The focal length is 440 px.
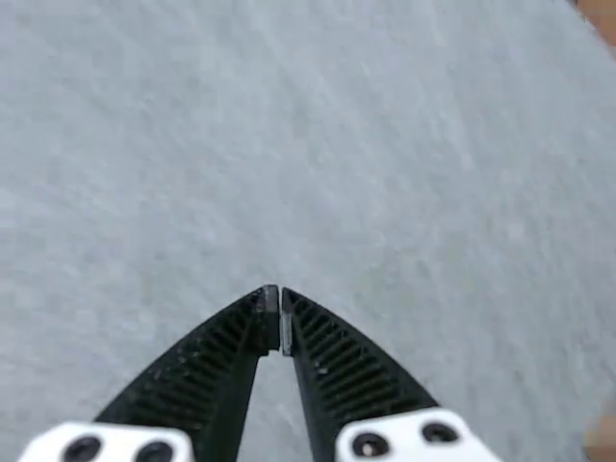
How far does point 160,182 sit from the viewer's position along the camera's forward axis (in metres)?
0.273

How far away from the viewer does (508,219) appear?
0.305m

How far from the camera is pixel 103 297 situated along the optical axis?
24.3cm

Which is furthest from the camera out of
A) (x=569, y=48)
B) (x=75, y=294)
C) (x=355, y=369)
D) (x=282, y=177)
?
(x=569, y=48)

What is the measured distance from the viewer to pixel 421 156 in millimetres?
313

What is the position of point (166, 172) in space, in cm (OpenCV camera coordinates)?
(-8.3, -3.2, 27.6)

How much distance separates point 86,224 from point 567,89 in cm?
38.2

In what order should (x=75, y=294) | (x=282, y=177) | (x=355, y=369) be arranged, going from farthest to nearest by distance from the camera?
1. (x=282, y=177)
2. (x=75, y=294)
3. (x=355, y=369)

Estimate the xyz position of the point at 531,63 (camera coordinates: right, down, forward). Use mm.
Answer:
(198, -135, 368)

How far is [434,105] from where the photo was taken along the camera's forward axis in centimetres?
33.2

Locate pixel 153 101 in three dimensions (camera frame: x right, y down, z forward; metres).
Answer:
(-0.096, -0.082, 0.292)

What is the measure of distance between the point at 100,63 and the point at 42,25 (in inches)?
1.98

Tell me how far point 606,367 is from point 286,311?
26.2 centimetres

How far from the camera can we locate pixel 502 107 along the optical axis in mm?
343

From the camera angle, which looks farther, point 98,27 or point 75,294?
point 98,27

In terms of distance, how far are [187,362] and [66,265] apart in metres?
0.183

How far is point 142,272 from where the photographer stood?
0.825 feet

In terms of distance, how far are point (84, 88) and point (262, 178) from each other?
0.131 m

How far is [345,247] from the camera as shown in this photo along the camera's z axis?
0.907 ft

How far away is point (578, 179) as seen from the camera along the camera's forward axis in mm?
328

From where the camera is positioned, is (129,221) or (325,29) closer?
(129,221)

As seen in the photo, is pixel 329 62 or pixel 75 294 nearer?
pixel 75 294

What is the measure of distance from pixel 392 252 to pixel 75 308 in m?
0.189
